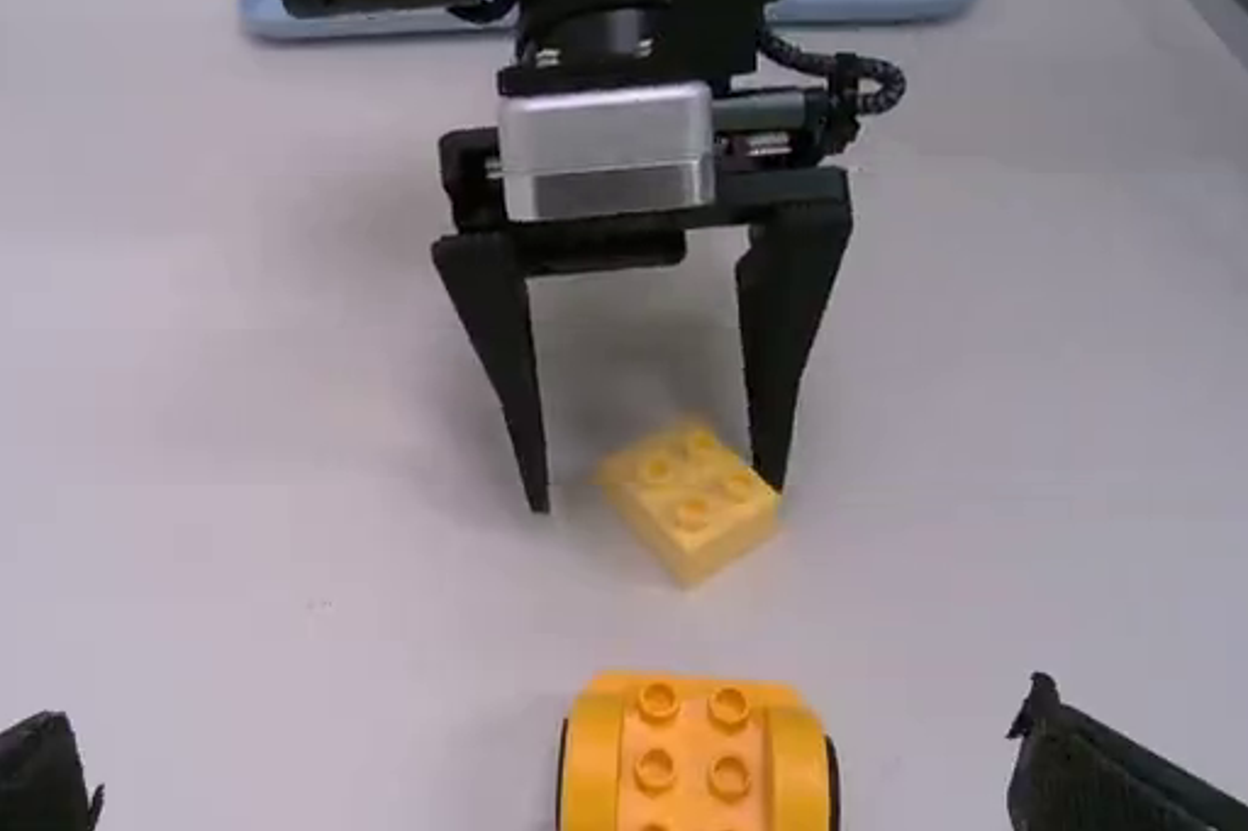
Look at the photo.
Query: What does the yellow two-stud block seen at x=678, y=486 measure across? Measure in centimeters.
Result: around 4.3 cm
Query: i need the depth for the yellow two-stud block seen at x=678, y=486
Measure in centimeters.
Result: around 26.5 cm
